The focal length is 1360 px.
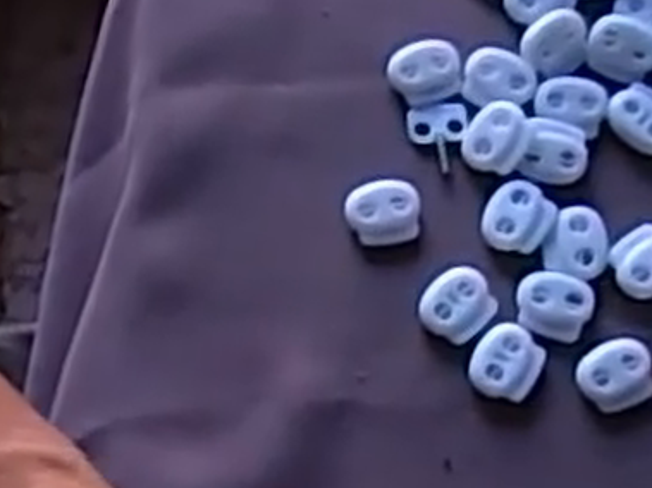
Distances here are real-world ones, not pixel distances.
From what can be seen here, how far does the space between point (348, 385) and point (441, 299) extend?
0.122 feet

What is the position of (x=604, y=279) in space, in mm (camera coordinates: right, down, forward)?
(82, 11, 408)

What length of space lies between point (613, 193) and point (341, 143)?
0.08 metres

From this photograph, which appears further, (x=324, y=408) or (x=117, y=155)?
(x=117, y=155)

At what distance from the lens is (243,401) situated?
0.39 metres

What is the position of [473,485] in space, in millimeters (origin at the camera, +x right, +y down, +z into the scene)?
(42, 69, 389)

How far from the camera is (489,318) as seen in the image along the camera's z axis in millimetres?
401

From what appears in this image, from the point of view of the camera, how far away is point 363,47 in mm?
428

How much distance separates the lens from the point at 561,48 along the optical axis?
42.6 centimetres

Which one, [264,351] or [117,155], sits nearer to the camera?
[264,351]

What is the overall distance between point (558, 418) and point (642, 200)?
0.238ft

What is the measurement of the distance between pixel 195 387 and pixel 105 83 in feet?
0.38

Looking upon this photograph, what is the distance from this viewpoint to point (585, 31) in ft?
1.40

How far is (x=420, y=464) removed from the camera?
0.39m

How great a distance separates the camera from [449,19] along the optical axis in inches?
17.09

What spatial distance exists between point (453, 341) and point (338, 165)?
0.07 m

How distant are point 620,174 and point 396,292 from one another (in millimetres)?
78

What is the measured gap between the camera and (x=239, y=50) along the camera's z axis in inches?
16.70

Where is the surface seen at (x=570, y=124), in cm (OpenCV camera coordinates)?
(7.4, -3.6, 42.0)

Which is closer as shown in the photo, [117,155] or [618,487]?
[618,487]

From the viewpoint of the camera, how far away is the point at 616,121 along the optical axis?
0.42 m
